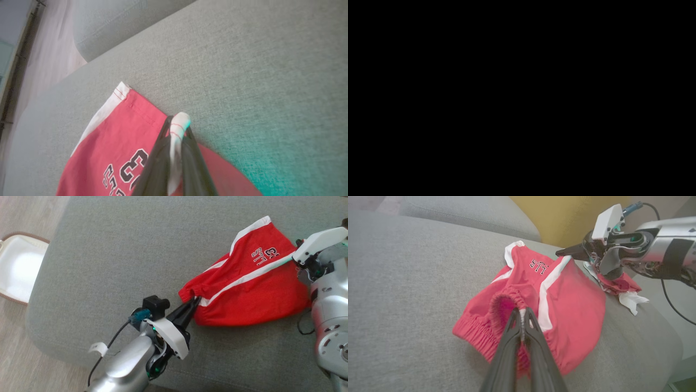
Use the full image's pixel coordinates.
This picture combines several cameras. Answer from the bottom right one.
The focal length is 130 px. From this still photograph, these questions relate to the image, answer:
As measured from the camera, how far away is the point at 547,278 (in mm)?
223

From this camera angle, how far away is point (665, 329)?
0.390 m

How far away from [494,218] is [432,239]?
1.177ft

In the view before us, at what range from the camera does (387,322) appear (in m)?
0.121

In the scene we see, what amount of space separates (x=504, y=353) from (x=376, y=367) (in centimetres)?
11.7

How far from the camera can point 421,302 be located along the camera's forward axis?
14.5 cm

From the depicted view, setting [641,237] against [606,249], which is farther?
[606,249]

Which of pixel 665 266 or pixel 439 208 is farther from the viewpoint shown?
pixel 439 208

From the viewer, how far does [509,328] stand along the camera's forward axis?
0.081m

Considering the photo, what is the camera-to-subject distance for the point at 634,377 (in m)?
0.215

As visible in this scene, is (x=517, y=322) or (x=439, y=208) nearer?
(x=517, y=322)

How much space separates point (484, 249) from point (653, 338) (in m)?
0.450

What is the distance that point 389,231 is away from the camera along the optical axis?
0.204m

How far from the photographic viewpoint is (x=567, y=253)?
27.2cm

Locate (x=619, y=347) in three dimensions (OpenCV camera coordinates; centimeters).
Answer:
(17.5, 8.6, 23.4)

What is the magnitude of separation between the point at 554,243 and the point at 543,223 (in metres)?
0.135

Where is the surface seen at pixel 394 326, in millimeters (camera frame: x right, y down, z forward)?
(-121, 25, 120)
